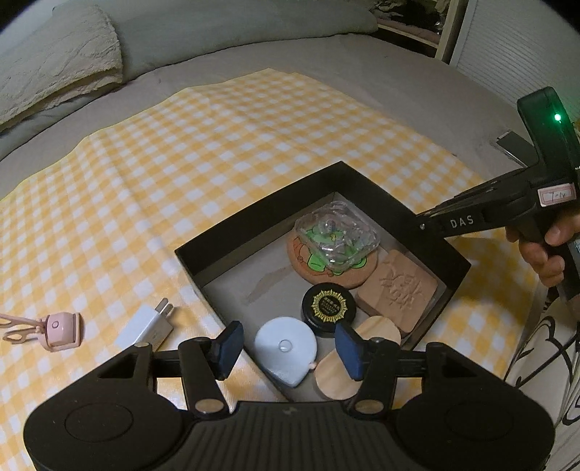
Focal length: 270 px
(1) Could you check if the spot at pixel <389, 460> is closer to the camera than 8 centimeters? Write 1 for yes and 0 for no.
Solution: 1
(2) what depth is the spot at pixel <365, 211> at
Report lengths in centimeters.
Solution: Seen from the camera, the spot at pixel <365, 211> lies at a depth of 28.8 centimeters.
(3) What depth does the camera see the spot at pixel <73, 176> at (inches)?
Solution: The z-distance from the camera to the spot at pixel <73, 176> is 13.8 inches.
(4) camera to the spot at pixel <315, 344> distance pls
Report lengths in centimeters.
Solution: The camera is separated from the spot at pixel <315, 344> by 21.8 centimeters.
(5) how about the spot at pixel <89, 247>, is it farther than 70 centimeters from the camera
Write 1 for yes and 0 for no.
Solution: 0
